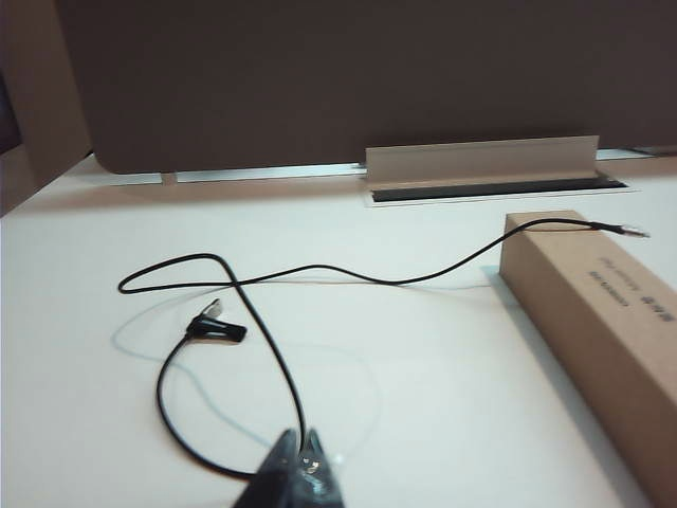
Question: nearer the camera? the spot at (453, 373) or the spot at (502, 467)
Answer in JSON.
Answer: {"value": "spot at (502, 467)"}

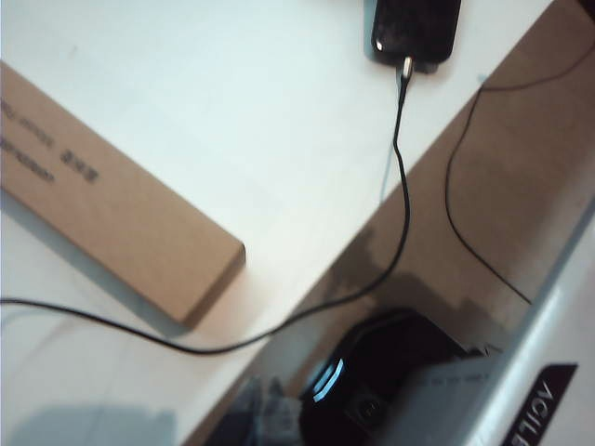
Question: nearer the camera? the spot at (204, 231) or the spot at (191, 69)
Answer in JSON.
Answer: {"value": "spot at (204, 231)"}

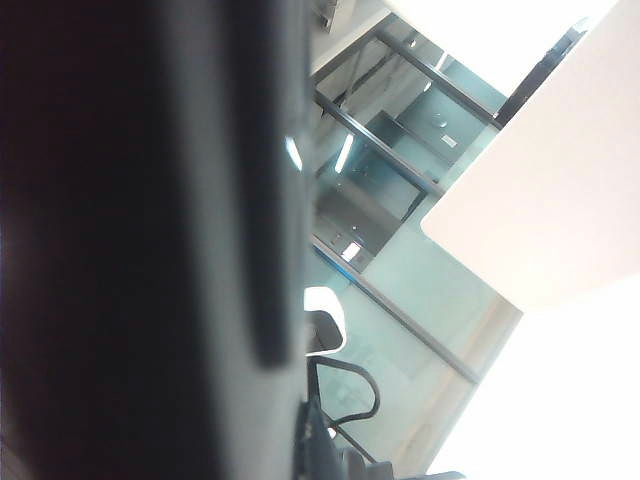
Question: nearer the camera? the spot at (461, 202) or the spot at (322, 55)
Answer in JSON.
Answer: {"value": "spot at (461, 202)"}

